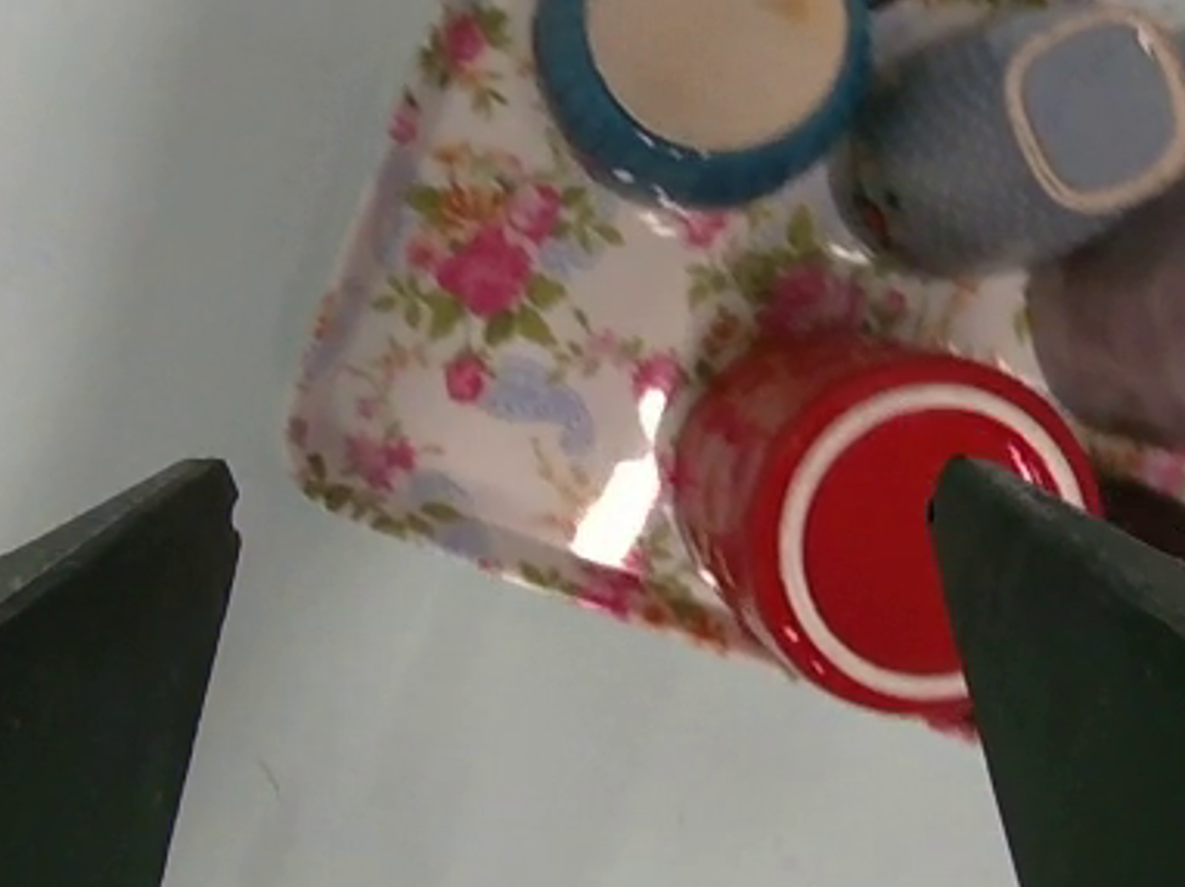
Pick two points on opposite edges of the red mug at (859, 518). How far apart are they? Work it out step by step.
True size ≈ 7.8 cm
Edges: (780, 659), (953, 355)
Apparent size = sqrt((953 - 780)^2 + (659 - 355)^2) = 350 px
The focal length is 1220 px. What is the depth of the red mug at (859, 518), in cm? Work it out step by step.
Distance = focal length * true size / apparent size = 1220 * 7.8 / 350 = 27.2 cm
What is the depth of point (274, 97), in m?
0.338
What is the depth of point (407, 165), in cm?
33.5
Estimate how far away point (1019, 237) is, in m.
0.287
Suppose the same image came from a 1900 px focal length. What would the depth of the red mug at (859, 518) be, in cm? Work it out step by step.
Distance = focal length * true size / apparent size = 1900 * 7.8 / 350 = 42.3 cm
